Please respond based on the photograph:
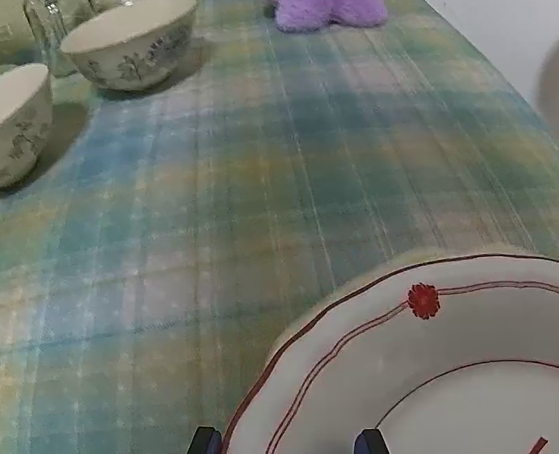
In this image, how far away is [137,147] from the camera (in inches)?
12.15

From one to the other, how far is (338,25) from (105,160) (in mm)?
287

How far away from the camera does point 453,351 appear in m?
0.134

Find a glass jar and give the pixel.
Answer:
(54, 4)

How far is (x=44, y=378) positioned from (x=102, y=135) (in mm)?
209

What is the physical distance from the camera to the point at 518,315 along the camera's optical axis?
5.21 inches

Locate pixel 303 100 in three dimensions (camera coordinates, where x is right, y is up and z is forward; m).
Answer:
(0.018, 0.100, 0.326)

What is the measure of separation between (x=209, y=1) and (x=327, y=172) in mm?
377

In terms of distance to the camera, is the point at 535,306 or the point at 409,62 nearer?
the point at 535,306

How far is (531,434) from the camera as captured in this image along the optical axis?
11.3 cm

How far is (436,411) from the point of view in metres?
0.125

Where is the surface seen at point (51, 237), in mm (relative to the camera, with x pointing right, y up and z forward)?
(-151, 0, 258)

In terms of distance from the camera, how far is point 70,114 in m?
0.368

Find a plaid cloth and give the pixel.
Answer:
(212, 174)

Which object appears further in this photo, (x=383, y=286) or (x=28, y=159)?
(x=28, y=159)

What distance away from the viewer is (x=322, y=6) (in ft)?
1.322

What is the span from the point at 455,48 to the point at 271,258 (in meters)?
0.319

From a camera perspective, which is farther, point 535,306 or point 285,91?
point 285,91

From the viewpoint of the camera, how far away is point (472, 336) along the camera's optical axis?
5.30 inches
